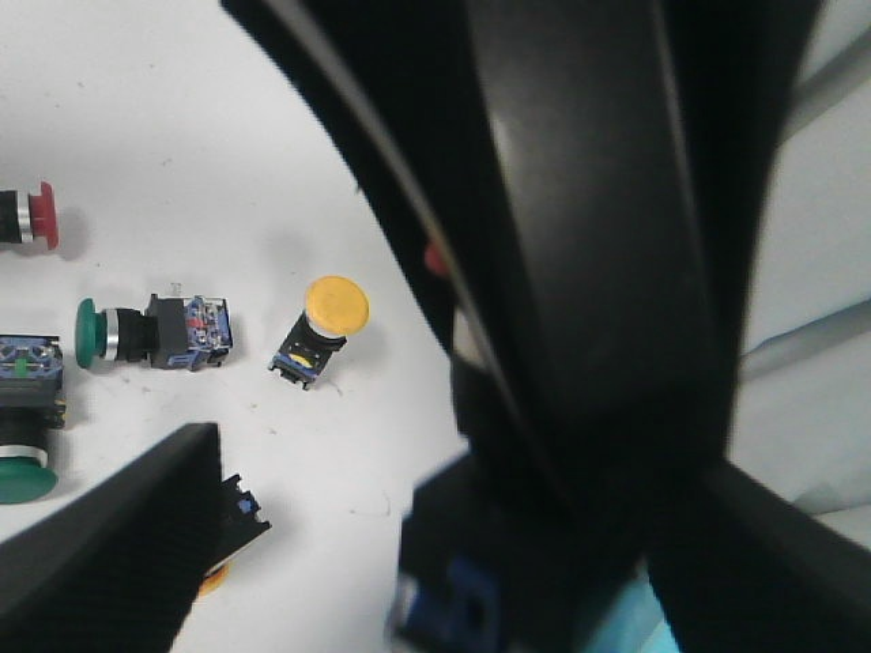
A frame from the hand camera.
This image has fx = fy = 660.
Query: Which side of the red cap at [44, 218] is the midpoint between the red cap at [44, 218] and the yellow button at [336, 302], right or left?
Result: Right.
Query: Interpolating halfway from the red cap at [44, 218] toward the yellow button at [336, 302], is the new point to the left or right of where you started?
Result: Right.
